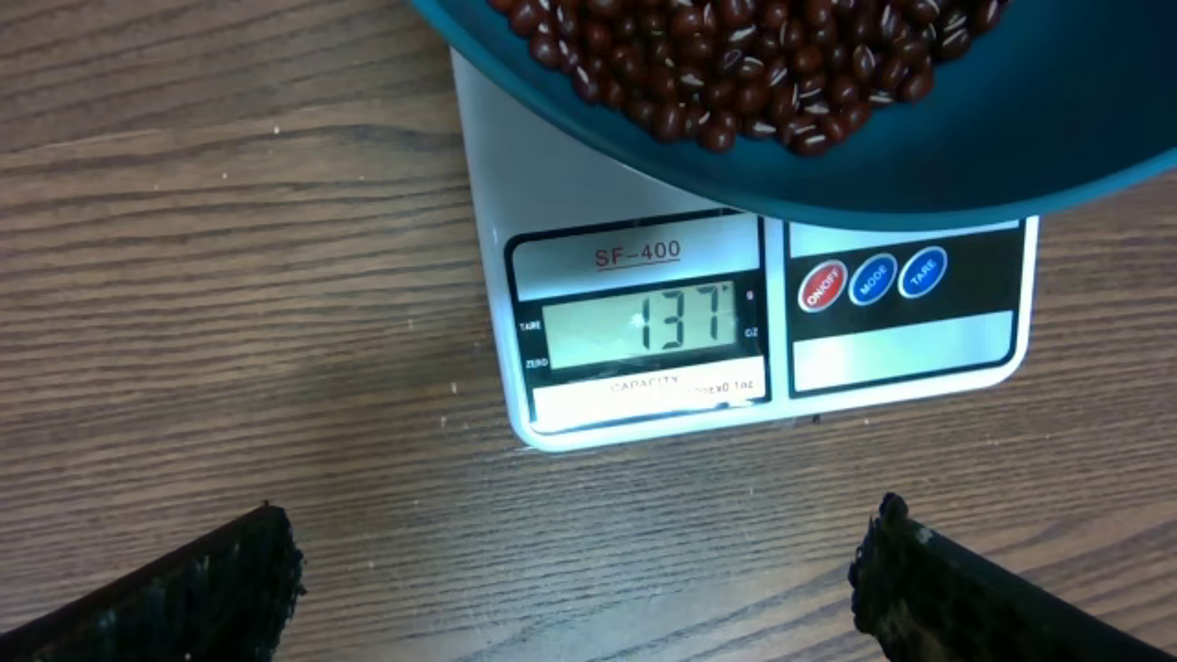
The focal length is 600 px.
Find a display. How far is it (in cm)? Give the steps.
Position in the image: (639, 324)
Opposite edges: (547, 338), (735, 312)
Apparent size = sqrt((735 - 547)^2 + (338 - 312)^2) = 190 px
Physical size ≈ 5.2 cm
Distance from the camera = focal length * physical size / apparent size = 600 * 5.2 / 190 = 16.4 cm
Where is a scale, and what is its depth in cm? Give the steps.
Position in the image: (696, 315)
Opposite edges: (483, 248), (983, 387)
Apparent size = sqrt((983 - 483)^2 + (387 - 248)^2) = 519 px
Physical size ≈ 15.0 cm
Distance from the camera = focal length * physical size / apparent size = 600 * 15.0 / 519 = 17.3 cm
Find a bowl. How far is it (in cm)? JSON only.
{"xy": [1039, 129], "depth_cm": 10.2}
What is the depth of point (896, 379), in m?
0.172
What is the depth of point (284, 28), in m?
0.162
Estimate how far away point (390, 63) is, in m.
0.165
